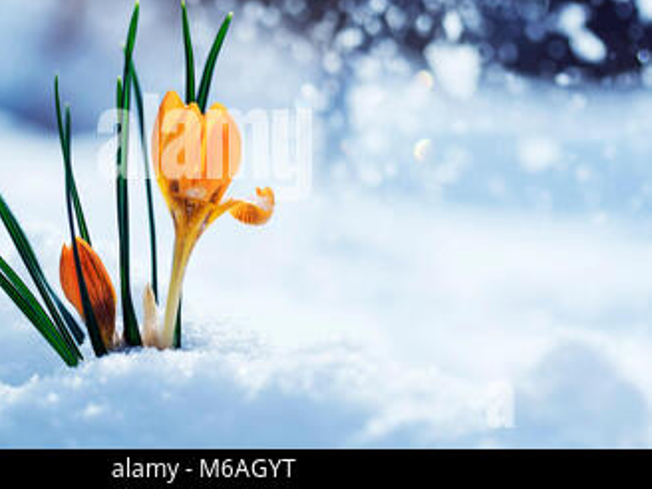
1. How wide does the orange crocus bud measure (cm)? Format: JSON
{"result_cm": 1.3}
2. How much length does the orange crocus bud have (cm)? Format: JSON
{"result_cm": 3.0}
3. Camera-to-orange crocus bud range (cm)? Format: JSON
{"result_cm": 31.1}
